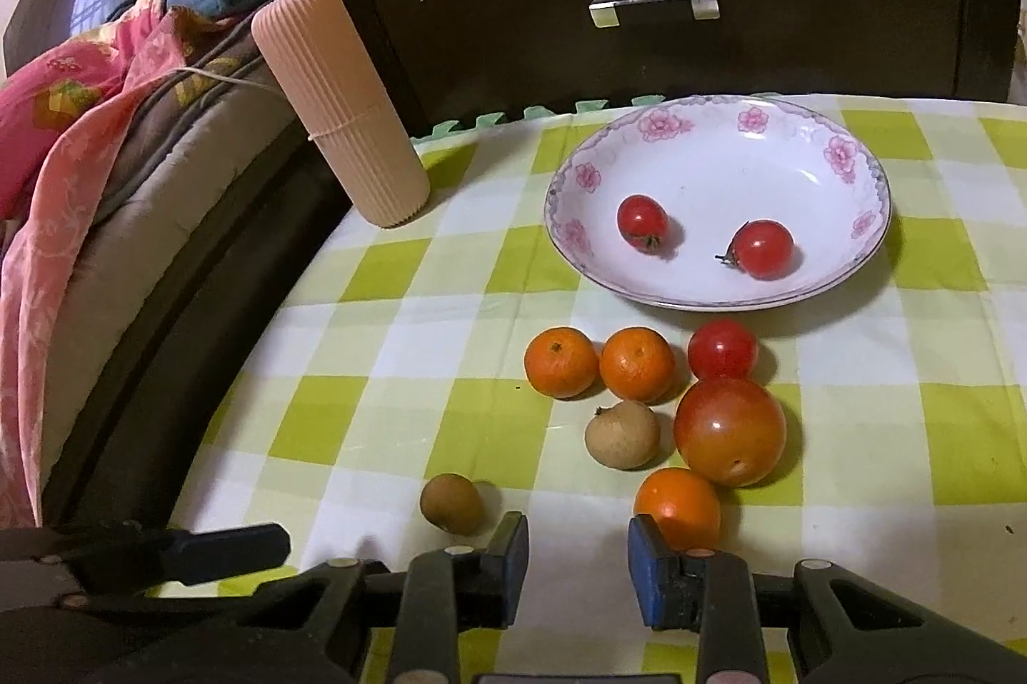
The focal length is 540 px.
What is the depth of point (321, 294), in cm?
33.3
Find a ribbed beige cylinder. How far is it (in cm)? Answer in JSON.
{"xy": [343, 107], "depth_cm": 26.5}
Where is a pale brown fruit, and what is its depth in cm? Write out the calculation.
Position in the image: (621, 434)
Opposite edges: (584, 435), (661, 435)
Size in pixels = 661 - 584 = 77 px
Actual size ~ 3.0 cm
Distance = focal length * actual size / size in pixels = 540 * 3.0 / 77 = 21.0 cm
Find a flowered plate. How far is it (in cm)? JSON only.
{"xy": [843, 157], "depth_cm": 24.5}
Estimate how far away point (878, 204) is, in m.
0.214
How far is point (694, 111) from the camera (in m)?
0.293
